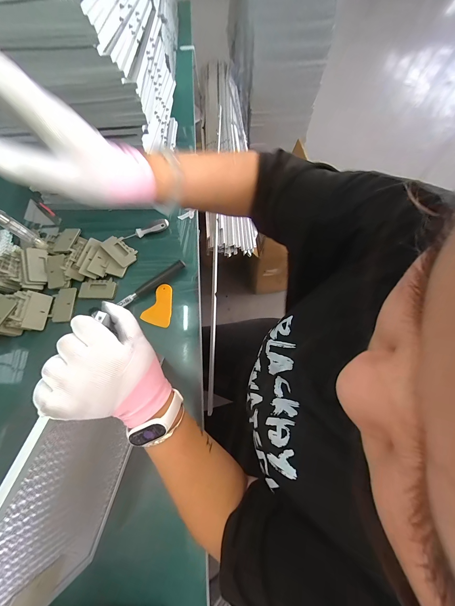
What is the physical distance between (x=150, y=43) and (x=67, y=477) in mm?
765

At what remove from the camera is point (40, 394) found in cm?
21.7

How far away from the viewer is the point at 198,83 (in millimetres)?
1107

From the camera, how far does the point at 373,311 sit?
0.269 m

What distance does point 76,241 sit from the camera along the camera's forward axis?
63.9cm

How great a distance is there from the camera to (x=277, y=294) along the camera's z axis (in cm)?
136.1

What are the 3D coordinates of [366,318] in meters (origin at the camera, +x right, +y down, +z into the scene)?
(0.158, 0.018, 0.275)

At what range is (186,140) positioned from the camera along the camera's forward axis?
3.423 ft

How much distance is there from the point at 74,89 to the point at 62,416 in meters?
0.507

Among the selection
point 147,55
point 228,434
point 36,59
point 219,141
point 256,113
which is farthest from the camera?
point 256,113

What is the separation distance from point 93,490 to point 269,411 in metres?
0.328

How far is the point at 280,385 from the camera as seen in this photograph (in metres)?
0.323

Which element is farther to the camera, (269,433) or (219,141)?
(219,141)

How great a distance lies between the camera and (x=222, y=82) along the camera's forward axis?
1.121 m

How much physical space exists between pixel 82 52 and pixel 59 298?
464 mm

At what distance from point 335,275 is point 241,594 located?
1.191ft

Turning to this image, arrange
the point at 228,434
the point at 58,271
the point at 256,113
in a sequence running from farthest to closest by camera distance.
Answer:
the point at 256,113 > the point at 228,434 > the point at 58,271

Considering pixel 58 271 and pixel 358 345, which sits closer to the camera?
pixel 358 345

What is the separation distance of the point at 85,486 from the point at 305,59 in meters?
1.696

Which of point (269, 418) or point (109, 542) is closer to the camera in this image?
point (269, 418)

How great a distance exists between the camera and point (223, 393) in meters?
0.727

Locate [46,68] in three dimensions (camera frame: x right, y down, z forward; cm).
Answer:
(-28.3, -36.8, 38.0)

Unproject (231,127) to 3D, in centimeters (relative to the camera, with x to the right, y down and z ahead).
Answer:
(1.6, -74.1, 102.1)
